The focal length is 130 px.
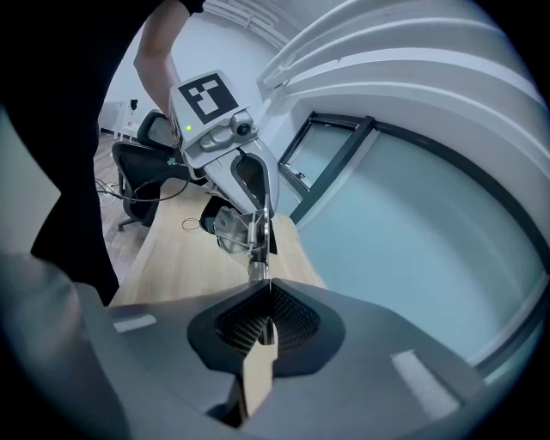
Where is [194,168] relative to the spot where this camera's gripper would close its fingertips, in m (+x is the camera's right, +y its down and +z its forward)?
(-0.085, -0.110, 0.026)

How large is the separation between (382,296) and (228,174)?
0.977 meters

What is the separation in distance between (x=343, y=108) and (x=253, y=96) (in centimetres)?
168.3

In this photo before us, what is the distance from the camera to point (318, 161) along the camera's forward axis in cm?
131.3

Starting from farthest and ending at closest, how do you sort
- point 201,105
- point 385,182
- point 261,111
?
point 261,111, point 385,182, point 201,105

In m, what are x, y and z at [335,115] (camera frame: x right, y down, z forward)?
(0.688, -1.127, 1.147)

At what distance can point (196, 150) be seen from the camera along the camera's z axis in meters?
0.130

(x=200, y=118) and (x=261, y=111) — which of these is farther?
(x=261, y=111)

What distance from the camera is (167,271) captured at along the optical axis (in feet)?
0.840

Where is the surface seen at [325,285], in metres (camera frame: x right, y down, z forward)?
(0.247, 0.333, 0.555)

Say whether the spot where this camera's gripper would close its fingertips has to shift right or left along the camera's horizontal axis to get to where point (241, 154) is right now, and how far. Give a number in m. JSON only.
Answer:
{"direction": "left", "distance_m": 0.037}

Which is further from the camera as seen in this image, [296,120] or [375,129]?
[296,120]

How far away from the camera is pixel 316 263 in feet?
3.406

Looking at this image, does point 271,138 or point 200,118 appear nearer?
point 200,118

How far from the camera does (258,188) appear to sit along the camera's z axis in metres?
0.188

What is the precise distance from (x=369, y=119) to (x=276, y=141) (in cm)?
117.7

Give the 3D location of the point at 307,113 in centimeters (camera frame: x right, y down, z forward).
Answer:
(45.3, -140.7, 145.6)

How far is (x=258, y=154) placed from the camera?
166mm

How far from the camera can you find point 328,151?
1.217 m

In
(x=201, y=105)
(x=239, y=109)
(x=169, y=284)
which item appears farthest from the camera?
(x=169, y=284)

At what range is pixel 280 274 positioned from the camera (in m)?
0.470

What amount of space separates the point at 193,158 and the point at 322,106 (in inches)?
67.59

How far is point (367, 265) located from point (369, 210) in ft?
1.244

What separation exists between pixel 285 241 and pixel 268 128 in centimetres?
193.5

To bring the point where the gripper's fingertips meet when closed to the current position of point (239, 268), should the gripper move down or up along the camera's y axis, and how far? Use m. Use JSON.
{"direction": "down", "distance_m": 0.116}

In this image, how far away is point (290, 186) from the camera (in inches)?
61.06

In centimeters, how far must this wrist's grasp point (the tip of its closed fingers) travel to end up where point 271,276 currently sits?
37.4
